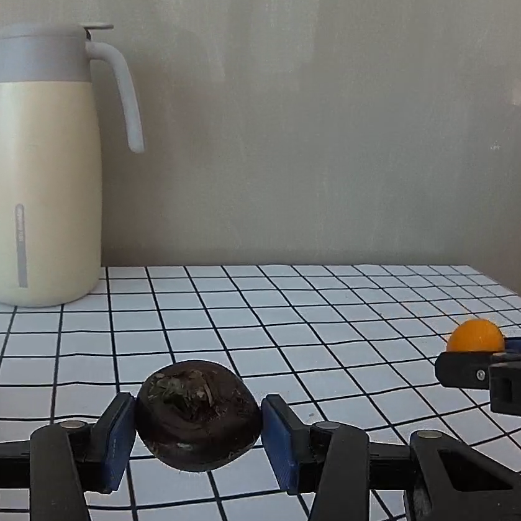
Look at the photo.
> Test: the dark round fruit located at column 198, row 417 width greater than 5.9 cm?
no
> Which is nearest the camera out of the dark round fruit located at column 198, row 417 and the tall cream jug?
the dark round fruit
